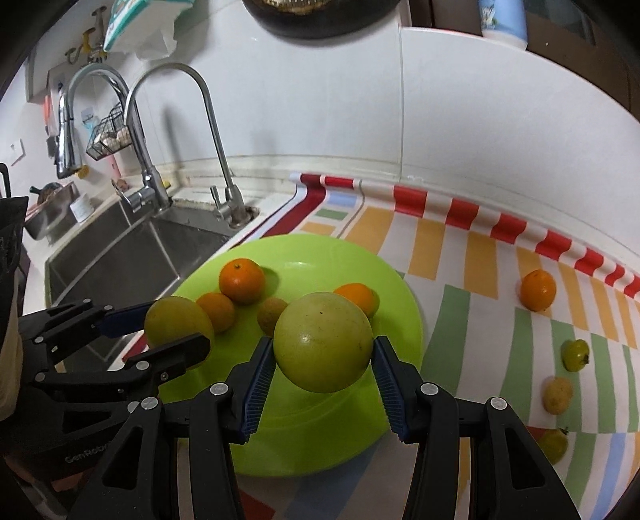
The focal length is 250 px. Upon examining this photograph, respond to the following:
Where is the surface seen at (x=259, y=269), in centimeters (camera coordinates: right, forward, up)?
(-5.5, 20.7, 0.5)

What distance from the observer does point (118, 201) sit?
631 mm

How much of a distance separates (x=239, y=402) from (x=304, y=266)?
0.571ft

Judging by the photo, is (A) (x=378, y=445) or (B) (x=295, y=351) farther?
(A) (x=378, y=445)

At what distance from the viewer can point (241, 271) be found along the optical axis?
0.645 ft

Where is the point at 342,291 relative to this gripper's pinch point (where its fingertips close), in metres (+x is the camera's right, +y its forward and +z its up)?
(0.013, 0.049, 0.025)

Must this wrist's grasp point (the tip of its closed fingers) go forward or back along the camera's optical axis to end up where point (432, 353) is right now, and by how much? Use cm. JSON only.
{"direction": "forward", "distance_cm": 3.7}

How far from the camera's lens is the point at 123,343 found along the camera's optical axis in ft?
0.654

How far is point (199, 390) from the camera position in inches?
5.86

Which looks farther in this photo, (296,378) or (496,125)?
(496,125)

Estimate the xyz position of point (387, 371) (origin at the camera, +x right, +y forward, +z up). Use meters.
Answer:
(0.025, 0.090, -0.038)

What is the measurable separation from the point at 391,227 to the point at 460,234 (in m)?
0.088

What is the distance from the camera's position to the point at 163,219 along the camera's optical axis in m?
0.431

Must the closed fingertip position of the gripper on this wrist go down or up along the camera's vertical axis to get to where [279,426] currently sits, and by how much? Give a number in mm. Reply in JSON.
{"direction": "down", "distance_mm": 58}

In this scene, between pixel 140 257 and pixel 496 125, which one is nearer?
pixel 496 125

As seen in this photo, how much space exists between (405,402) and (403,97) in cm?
29.8

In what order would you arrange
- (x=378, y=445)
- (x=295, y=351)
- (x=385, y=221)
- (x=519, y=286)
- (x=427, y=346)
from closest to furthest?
(x=295, y=351) < (x=378, y=445) < (x=427, y=346) < (x=519, y=286) < (x=385, y=221)

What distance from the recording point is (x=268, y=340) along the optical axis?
112 millimetres

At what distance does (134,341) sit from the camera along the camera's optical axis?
194mm

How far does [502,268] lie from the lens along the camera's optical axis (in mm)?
220

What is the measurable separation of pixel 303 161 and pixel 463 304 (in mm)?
294

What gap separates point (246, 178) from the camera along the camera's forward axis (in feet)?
1.327

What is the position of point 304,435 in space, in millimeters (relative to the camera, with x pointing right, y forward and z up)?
(-11, 124, -95)

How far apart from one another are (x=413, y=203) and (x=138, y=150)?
1.737 feet

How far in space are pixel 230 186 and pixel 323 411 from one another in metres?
0.310

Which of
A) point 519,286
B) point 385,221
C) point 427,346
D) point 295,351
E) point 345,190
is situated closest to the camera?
point 295,351

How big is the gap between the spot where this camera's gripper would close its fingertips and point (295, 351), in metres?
0.032
